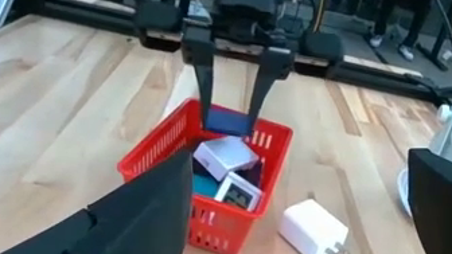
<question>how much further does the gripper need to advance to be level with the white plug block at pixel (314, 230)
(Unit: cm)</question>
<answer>19.8 centimeters.</answer>
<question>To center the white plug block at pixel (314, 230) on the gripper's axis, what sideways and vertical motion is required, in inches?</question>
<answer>Right: 1.0 inches; down: 6.6 inches.</answer>
